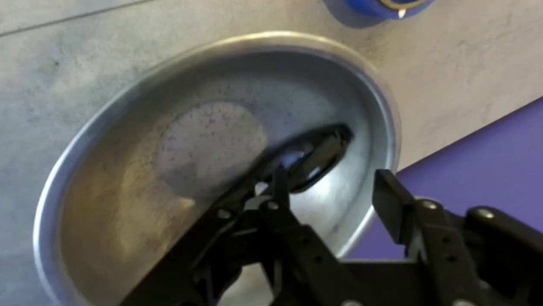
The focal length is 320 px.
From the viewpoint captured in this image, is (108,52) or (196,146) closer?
(108,52)

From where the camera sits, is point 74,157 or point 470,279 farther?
point 74,157

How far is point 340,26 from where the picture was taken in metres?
0.227

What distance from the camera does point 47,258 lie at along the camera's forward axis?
12.5 centimetres

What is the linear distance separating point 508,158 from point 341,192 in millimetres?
264

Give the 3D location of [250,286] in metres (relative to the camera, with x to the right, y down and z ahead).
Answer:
(-0.015, 0.096, 0.227)

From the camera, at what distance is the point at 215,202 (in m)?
0.242

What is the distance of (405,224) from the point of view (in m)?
0.133

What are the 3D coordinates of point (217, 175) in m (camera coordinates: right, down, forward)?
(-0.041, 0.017, 0.239)

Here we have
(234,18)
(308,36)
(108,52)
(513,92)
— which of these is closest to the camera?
(308,36)

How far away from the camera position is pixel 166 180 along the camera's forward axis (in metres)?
0.221

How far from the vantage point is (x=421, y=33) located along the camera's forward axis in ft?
0.883

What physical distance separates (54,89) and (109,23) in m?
0.045

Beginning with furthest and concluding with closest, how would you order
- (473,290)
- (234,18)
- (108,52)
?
1. (234,18)
2. (108,52)
3. (473,290)

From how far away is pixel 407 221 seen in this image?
132mm

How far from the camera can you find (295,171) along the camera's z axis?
23.2 centimetres

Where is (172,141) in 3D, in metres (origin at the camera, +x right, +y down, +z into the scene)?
(-0.065, -0.008, 0.209)

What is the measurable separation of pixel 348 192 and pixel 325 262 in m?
0.163

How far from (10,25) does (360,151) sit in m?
0.211

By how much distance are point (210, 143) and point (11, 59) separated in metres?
0.114

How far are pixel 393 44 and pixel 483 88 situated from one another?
17.2cm

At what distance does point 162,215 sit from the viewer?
0.749ft

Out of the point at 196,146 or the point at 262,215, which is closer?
the point at 262,215
